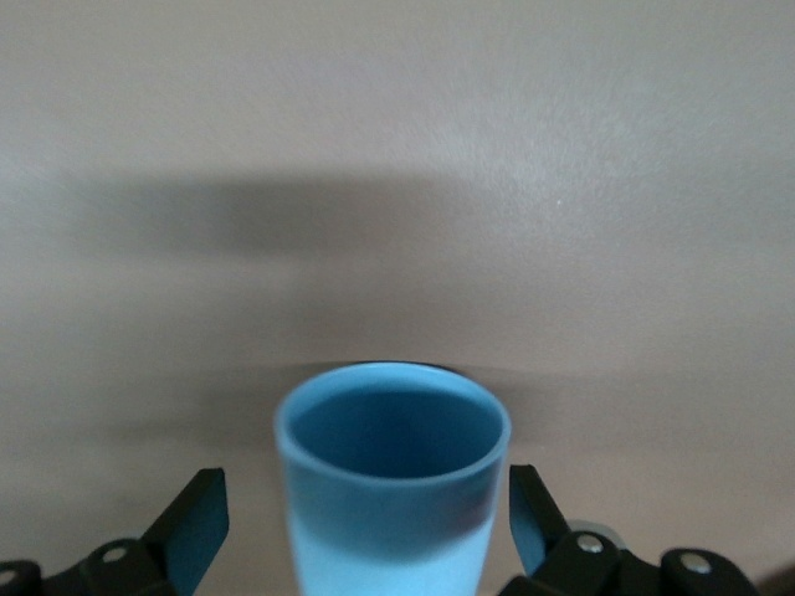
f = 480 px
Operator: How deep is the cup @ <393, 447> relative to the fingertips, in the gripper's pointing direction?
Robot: Depth-wise, along the approach, the cup @ <393, 447> lies in front of the fingers by 0.03 m.
